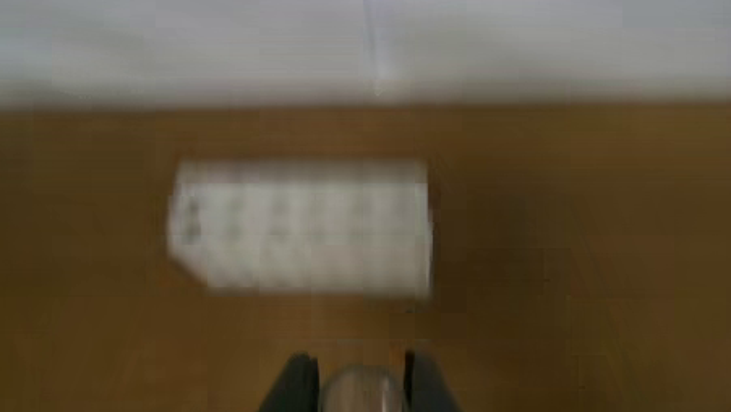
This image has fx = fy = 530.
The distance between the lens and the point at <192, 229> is 36.8 cm.
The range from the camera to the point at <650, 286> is 39.1 cm.
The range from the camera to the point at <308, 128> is 49.2 cm.
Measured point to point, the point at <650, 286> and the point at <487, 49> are 23.1 cm apart.
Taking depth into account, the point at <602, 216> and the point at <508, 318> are 11.5 cm apart.
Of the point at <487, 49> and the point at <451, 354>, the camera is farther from the point at <487, 49>.
